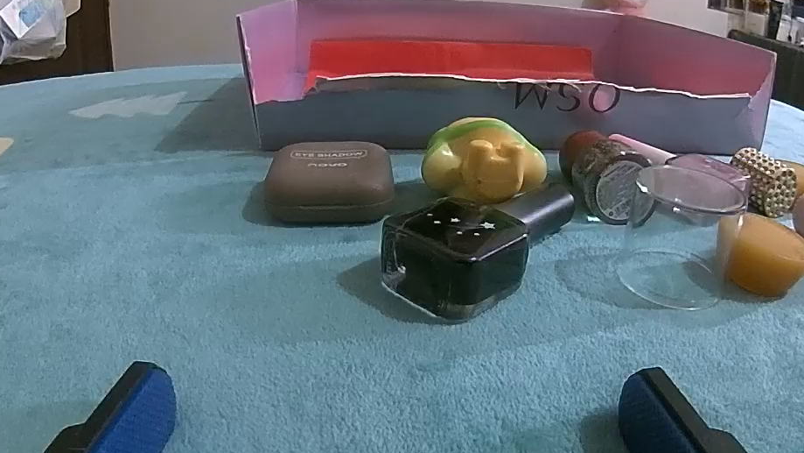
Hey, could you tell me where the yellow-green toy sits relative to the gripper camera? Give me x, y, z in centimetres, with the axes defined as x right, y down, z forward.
(3.1, -1.7, 18.7)

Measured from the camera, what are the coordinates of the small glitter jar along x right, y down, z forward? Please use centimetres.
(8.3, -1.4, 19.5)

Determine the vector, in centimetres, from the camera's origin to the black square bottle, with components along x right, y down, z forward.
(1.6, 1.1, 13.9)

